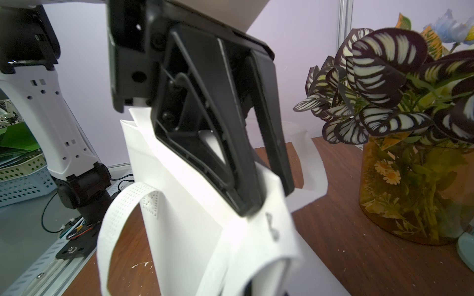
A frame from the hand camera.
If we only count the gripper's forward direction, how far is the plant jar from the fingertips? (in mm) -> 130 mm or so.
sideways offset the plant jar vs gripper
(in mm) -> About 241 mm right.
